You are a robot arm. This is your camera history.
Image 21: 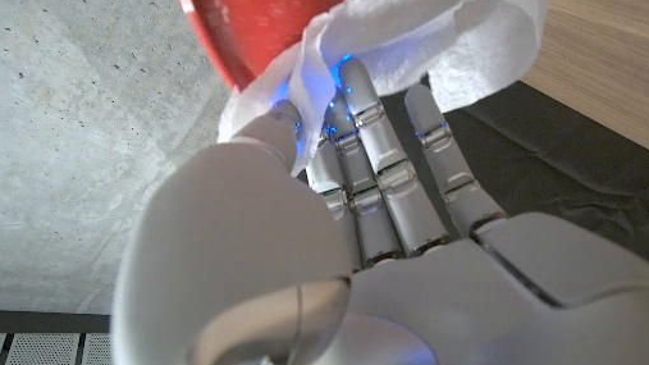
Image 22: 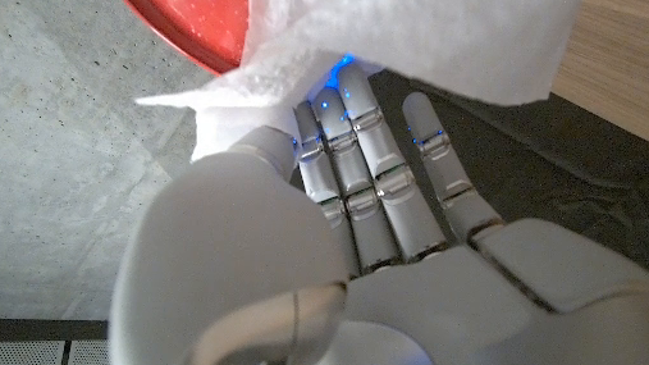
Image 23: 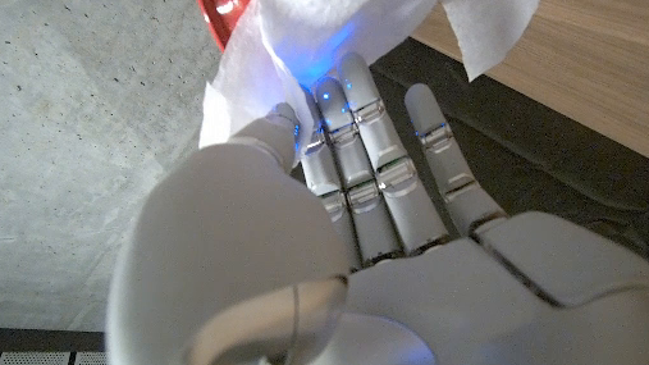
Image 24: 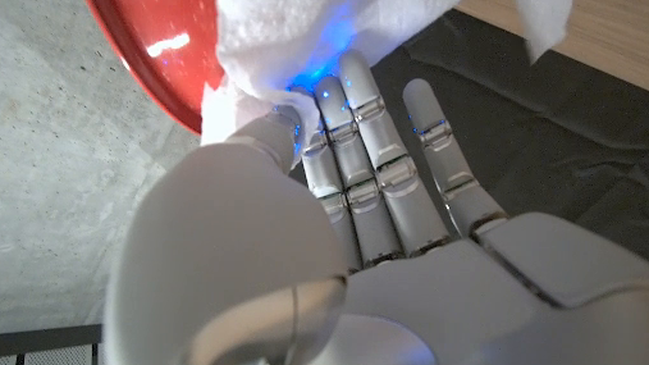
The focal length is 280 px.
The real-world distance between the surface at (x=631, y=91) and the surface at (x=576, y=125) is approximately 6 cm.
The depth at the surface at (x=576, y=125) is 36 cm.
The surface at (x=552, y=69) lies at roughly 39 cm from the camera.
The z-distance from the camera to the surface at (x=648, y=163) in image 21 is 33 cm.
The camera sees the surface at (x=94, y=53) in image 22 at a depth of 73 cm.
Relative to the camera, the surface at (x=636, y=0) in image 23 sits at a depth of 22 cm.
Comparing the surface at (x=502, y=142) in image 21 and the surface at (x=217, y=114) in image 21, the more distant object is the surface at (x=217, y=114) in image 21.
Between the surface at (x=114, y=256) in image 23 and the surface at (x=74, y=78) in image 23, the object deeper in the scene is the surface at (x=114, y=256) in image 23.
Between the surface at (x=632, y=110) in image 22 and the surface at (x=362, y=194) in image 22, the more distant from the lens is the surface at (x=632, y=110) in image 22.
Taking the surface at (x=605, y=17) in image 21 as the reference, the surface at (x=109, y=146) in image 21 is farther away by 62 cm.
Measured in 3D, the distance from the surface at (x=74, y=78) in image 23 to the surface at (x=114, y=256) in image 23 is 60 cm.
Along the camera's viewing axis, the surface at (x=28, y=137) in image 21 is 79 cm out.
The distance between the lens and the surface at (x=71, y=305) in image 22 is 114 cm.
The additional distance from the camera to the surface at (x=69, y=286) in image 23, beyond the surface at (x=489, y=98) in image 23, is 56 cm.
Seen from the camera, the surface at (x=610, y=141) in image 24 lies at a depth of 33 cm.
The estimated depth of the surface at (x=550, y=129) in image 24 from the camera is 37 cm.
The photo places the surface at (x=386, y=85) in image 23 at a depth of 70 cm.
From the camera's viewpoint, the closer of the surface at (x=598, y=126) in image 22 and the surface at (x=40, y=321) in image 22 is the surface at (x=598, y=126) in image 22.
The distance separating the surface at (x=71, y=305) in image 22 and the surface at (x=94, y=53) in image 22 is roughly 93 cm.
